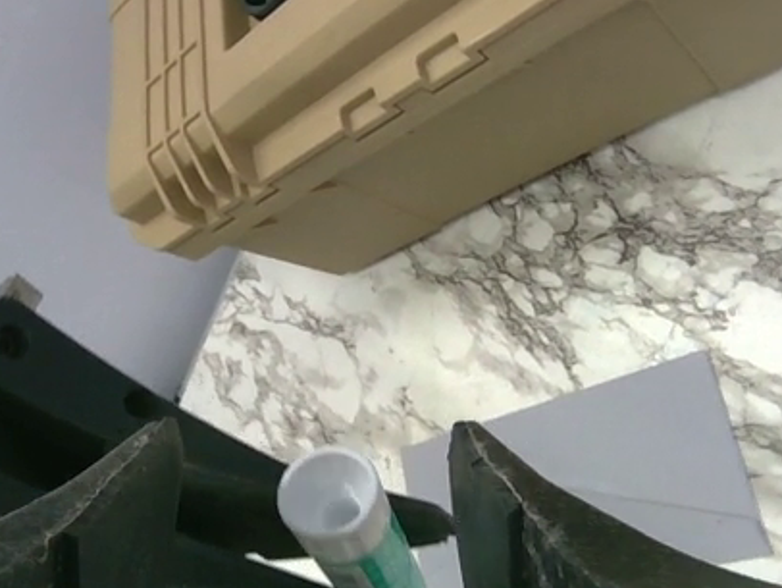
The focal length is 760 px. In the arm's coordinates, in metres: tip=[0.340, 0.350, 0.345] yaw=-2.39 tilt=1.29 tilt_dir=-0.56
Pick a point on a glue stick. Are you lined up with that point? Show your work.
Glue stick: pixel (334, 507)
Going straight down, the gripper lands at: (776, 525)
Gap right in the picture ≈ 0.003 m
Gap up in the picture ≈ -0.014 m (measured parallel to the ground, though from here the point appears above the landing spot)
Picture right, in the arm's axes = (cos(yaw), sin(yaw)) = (cos(-2.39), sin(-2.39)) = (-0.731, -0.683)
Picture up, in the arm's axes = (-sin(yaw), cos(yaw)) = (0.683, -0.731)
Move = gap right × picture right + gap up × picture up = 0.003 × (-0.731, -0.683) + (-0.014) × (0.683, -0.731) = (-0.012, 0.008) m
New position = tip + move = (0.340, 0.350) + (-0.012, 0.008) = (0.328, 0.358) m
Length of the move = √((-0.012)² + 0.008²) = 0.014 m
Lined up (within 0.02 m)? 0.014 < 0.02, so yes
